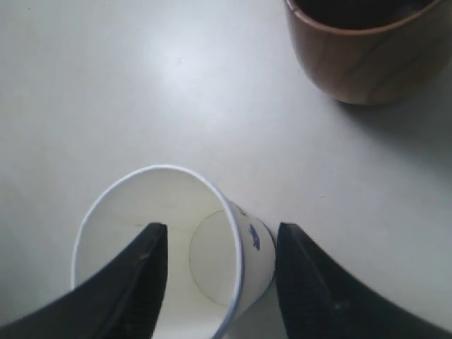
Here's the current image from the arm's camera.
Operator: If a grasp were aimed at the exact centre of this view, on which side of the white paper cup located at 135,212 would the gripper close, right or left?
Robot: Right
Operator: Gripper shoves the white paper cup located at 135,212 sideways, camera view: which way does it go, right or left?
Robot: Left
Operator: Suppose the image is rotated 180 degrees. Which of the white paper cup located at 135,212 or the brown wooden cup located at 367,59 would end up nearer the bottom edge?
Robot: The brown wooden cup
